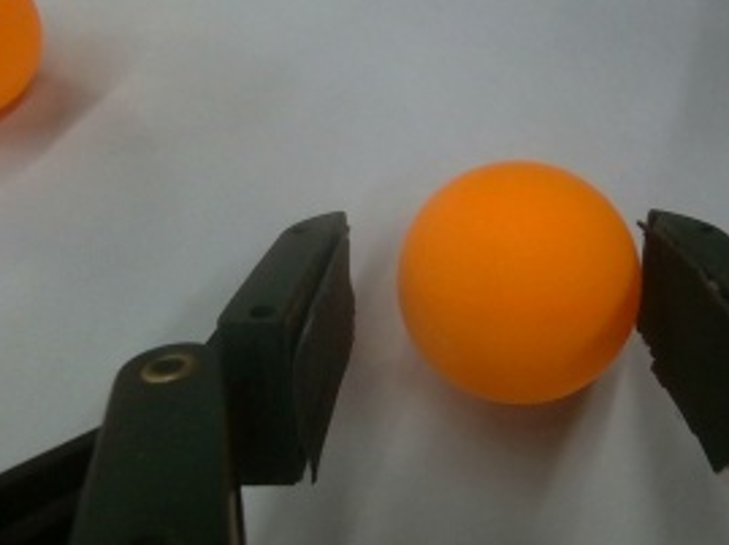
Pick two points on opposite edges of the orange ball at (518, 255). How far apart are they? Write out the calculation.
True span ≈ 3.7 cm
Endpoints: (518, 164), (518, 402)
Span in pixels = 402 − 164 = 238 px
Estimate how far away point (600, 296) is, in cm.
8.5
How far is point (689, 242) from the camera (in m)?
0.084
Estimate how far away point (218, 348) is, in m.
0.066
